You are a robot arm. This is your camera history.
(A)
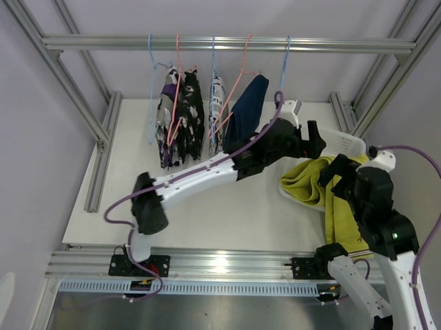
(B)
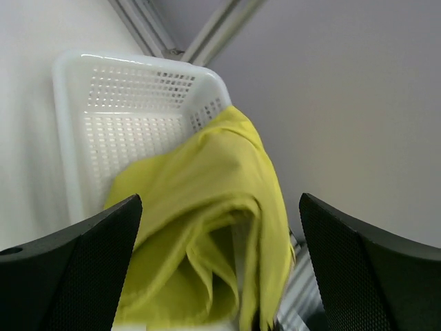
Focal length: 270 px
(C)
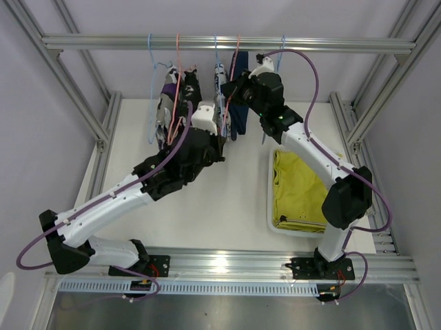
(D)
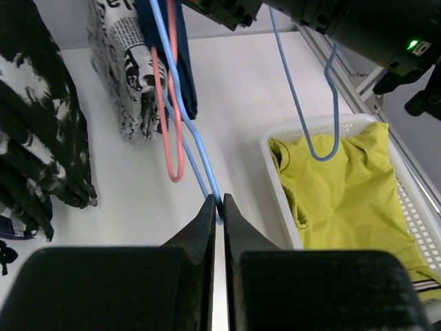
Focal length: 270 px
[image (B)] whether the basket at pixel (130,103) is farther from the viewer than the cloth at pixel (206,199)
Yes
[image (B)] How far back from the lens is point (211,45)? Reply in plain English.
It's roughly 16.9 inches from the lens.
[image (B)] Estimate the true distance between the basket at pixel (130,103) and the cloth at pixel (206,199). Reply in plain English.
It's about 10.6 inches.
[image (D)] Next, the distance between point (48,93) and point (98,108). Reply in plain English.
approx 10.6 inches
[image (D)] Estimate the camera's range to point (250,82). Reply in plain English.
24.9 inches or so.
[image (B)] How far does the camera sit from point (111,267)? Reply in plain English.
4.3 inches.
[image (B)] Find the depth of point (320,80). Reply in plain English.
Point (320,80) sits about 18.0 inches away.
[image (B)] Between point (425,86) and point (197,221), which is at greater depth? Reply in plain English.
Point (425,86), it's more distant.
